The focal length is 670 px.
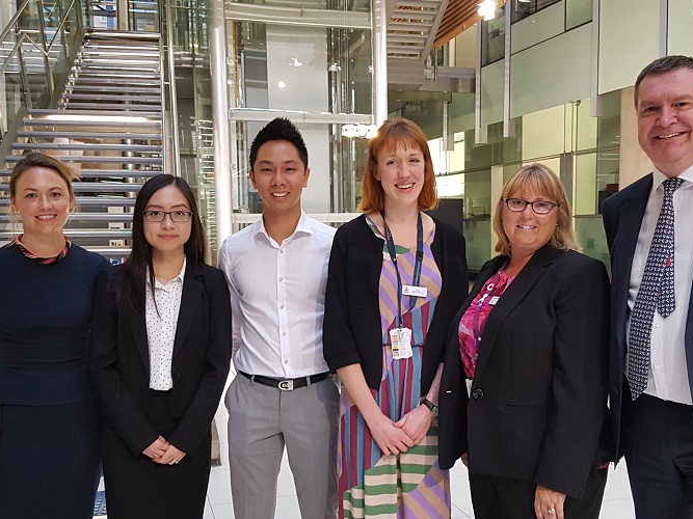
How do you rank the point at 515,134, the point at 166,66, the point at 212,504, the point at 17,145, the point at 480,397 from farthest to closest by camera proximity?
the point at 515,134, the point at 166,66, the point at 17,145, the point at 212,504, the point at 480,397

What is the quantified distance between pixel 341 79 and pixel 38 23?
17.6ft

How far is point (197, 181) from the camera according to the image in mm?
9817

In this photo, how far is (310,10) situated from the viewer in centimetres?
654

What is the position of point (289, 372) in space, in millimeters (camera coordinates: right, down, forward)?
(-190, 378, 2273)

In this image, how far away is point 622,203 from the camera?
6.67 feet

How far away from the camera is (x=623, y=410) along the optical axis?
6.32ft

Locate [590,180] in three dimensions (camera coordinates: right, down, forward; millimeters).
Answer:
(4699, -1529, 12762)

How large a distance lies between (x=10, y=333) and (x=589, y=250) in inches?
461

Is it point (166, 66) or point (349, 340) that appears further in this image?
point (166, 66)

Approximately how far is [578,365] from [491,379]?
0.80 feet

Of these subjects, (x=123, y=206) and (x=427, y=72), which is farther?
(x=427, y=72)

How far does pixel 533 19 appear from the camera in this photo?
12.8 metres

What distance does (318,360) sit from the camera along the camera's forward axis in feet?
7.57

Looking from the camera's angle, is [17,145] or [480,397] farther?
[17,145]

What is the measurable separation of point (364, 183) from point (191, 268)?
64cm

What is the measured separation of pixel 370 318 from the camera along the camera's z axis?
2.12 metres

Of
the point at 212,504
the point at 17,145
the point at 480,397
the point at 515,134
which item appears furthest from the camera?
the point at 515,134

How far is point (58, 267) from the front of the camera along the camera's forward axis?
7.30ft

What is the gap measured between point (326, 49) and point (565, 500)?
5.59 meters

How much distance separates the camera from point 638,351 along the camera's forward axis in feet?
5.91

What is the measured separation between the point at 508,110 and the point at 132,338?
12713 mm

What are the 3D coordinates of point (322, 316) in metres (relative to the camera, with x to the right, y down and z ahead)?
(-0.08, 0.20, 2.35)
